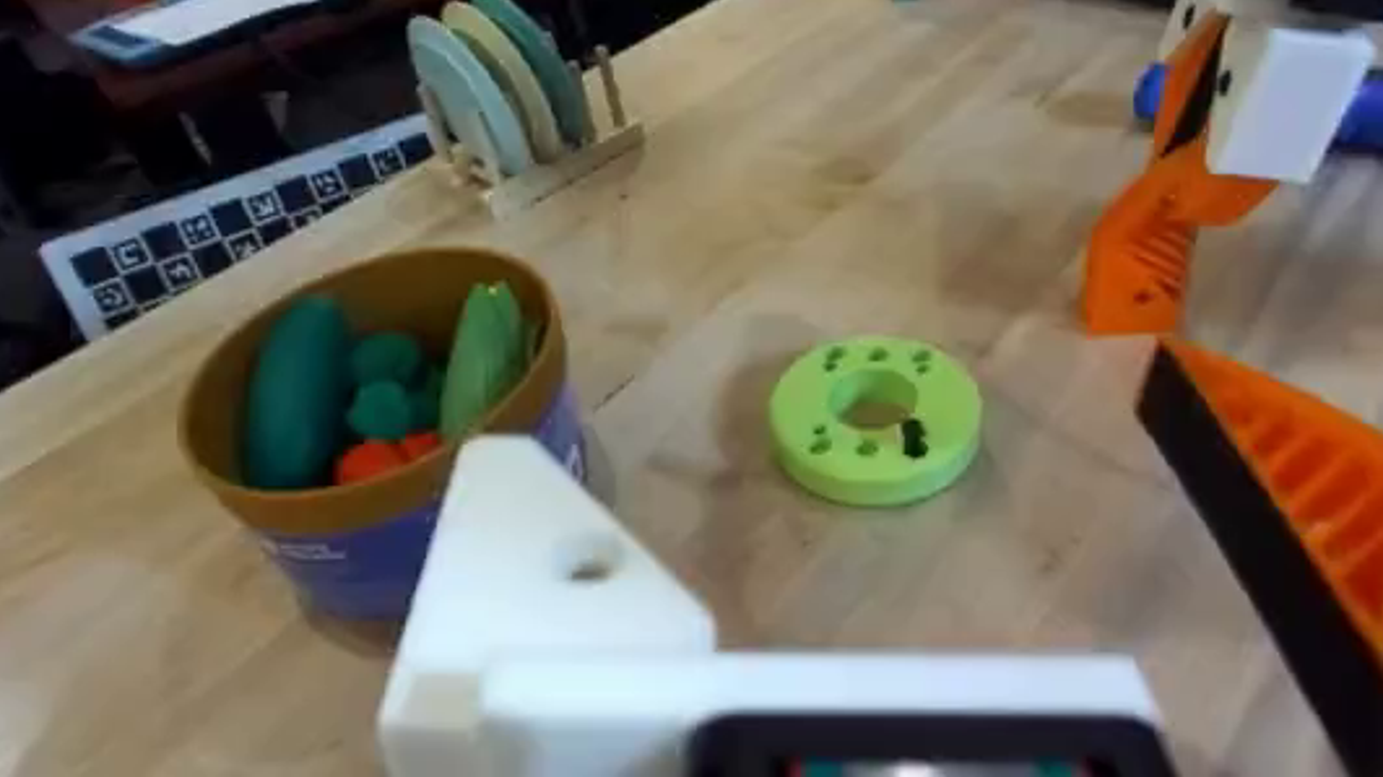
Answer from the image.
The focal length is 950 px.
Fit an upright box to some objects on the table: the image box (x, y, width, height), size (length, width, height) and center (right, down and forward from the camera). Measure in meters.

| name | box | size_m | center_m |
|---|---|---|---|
| green ring | [769, 338, 214, 169] | [0.083, 0.082, 0.021] | [0.077, 0.015, 0.402] |

